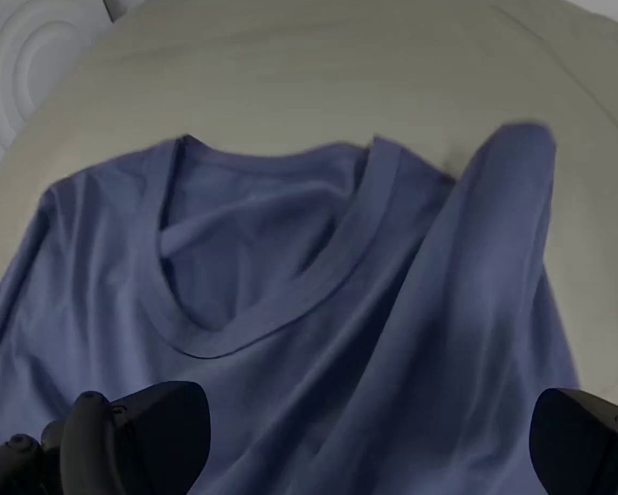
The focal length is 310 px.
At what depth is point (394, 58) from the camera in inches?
9.49

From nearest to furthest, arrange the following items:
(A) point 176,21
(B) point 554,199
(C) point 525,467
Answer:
(C) point 525,467 < (B) point 554,199 < (A) point 176,21

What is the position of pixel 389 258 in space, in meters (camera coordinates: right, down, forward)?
(0.041, 0.006, 0.152)

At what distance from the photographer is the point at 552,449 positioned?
0.178 feet

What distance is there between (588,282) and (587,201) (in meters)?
0.066

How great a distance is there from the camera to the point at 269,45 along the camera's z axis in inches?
10.93

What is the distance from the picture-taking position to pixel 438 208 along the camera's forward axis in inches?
6.35

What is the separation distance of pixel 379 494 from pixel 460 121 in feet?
0.776

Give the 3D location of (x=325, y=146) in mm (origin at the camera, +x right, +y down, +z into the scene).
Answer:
(9, -66, 194)

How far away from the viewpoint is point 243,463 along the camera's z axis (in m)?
0.118

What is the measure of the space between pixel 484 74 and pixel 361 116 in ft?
0.462

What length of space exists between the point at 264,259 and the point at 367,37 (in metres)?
0.260

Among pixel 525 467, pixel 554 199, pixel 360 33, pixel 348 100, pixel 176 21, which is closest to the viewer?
pixel 525 467

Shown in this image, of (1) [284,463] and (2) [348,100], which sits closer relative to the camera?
(1) [284,463]

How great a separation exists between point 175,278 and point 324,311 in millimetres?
87

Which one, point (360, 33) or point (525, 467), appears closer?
point (525, 467)

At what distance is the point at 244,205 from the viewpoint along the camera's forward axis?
0.592 feet

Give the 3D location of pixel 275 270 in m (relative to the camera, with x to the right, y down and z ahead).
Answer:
(-0.018, 0.012, 0.160)

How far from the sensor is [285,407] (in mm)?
127

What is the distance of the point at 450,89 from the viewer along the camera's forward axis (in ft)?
0.695

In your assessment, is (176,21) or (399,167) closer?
(399,167)

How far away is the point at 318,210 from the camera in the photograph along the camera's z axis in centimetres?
17.1

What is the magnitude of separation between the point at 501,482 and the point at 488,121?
23.6 centimetres
